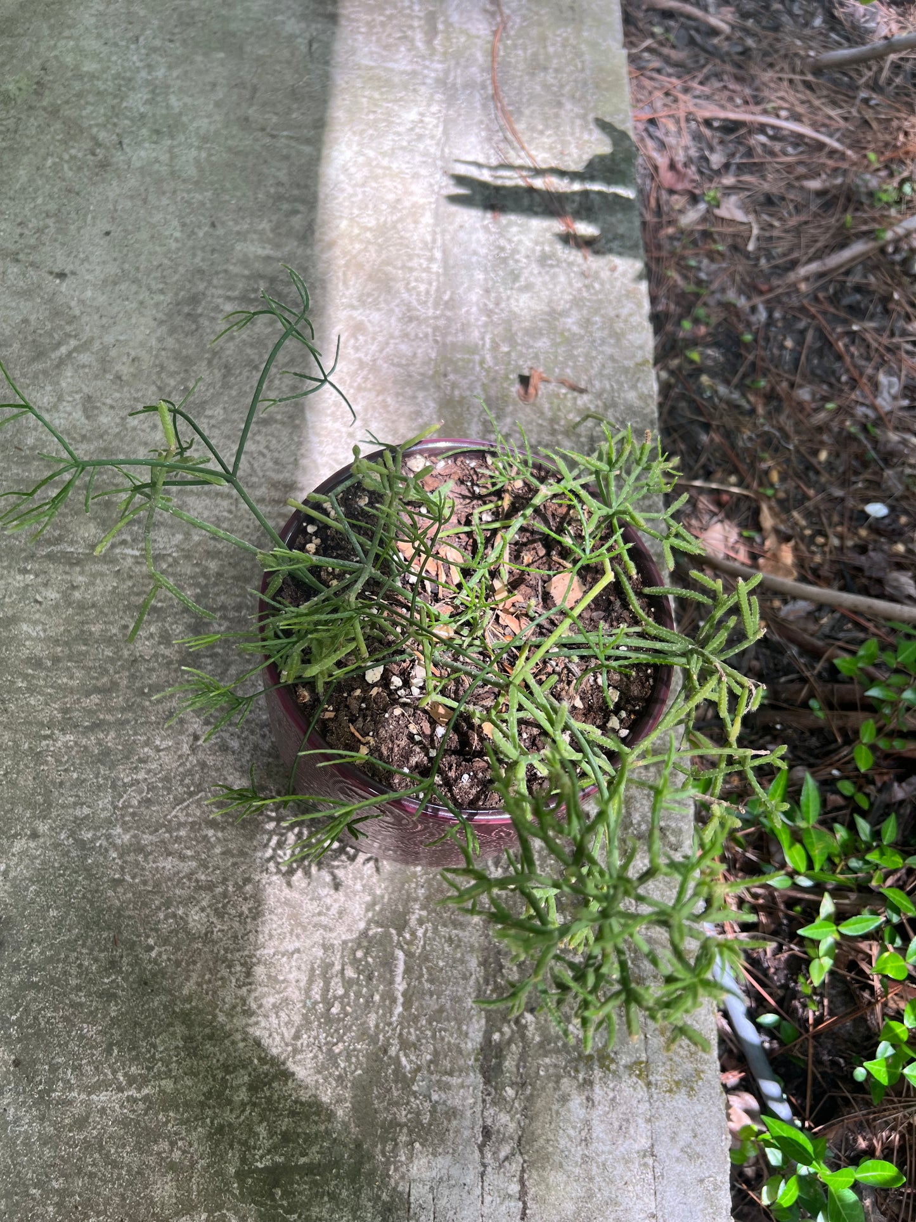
the red plastic pot at (399, 812) observed depth ... 39.1 cm.
pixel (35, 997) observed depth ... 46.7 cm.
the pot rim at (371, 782) distance to camera ... 39.0 cm.
pixel (92, 780) range from camera ... 50.0 cm.
depth reading for pixel (504, 603) ... 42.9 cm.
distance from the red plastic pot at (399, 812) to the pot rim at (371, 782) ... 1.5 cm.
